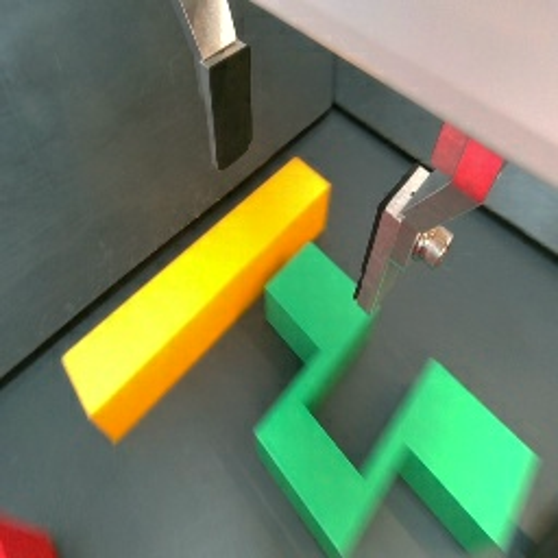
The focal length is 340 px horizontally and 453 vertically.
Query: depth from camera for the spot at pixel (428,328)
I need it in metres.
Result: The spot at pixel (428,328) sits about 0.247 metres away.
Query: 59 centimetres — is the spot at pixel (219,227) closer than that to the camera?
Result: yes
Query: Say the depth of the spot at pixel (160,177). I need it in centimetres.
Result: Around 27.3 centimetres.
